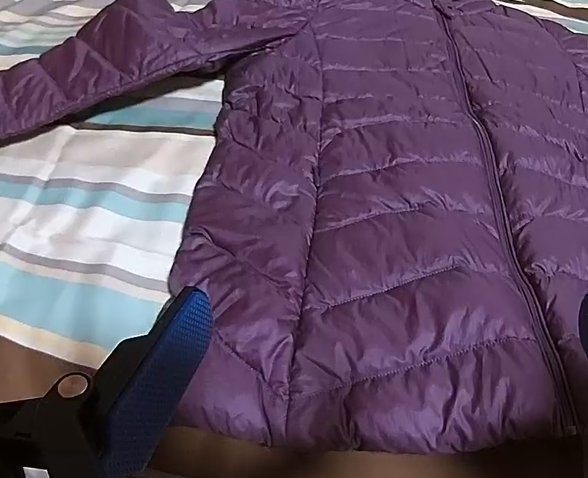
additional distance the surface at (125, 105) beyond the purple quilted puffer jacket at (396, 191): 0.110m.
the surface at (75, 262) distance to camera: 0.311m.
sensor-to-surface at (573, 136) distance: 0.367m.
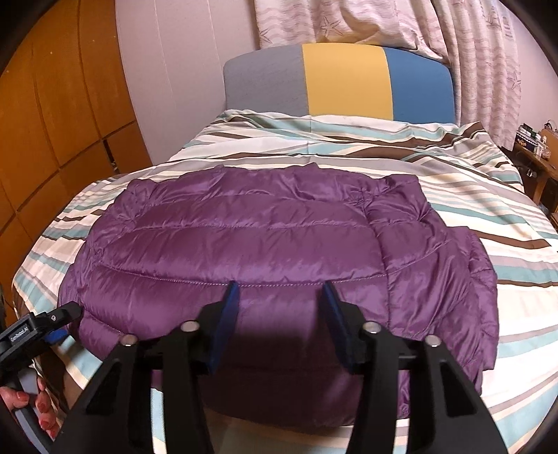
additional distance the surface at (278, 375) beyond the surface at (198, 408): 0.069m.
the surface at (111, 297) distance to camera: 0.136m.
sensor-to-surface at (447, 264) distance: 0.132m.
